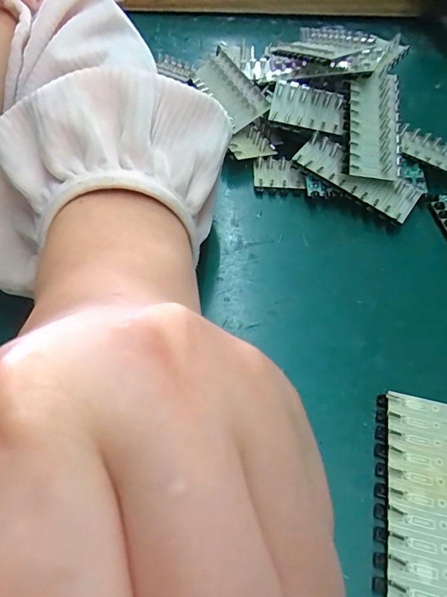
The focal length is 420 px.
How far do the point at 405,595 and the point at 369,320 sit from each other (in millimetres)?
120

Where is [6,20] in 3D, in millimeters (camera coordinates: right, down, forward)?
(-113, -144, 220)

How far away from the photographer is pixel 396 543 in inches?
6.13

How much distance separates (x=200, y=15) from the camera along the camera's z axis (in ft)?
1.547

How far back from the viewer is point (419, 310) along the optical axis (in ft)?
0.751

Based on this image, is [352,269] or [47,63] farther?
[352,269]

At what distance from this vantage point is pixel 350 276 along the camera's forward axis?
24.2cm

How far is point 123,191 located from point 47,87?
6.1 centimetres

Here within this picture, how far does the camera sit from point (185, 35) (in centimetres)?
43.3

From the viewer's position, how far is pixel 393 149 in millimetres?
266

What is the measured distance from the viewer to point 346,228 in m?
0.266

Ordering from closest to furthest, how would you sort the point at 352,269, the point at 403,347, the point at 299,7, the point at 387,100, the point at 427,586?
the point at 427,586, the point at 403,347, the point at 352,269, the point at 387,100, the point at 299,7

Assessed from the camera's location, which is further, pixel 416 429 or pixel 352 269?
pixel 352 269

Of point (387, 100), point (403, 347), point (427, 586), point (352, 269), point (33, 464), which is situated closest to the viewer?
point (33, 464)

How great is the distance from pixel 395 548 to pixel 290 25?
0.516 metres

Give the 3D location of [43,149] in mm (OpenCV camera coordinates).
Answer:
(-70, -58, 165)

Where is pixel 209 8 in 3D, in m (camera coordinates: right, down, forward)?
(-0.015, -0.321, 0.469)

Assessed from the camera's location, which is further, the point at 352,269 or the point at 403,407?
the point at 352,269

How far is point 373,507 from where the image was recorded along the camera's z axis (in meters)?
0.167

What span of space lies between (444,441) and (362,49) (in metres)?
0.248

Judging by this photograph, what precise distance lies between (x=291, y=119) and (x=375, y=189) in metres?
0.072

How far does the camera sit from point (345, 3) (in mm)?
455

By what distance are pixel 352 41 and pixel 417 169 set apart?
0.310 feet
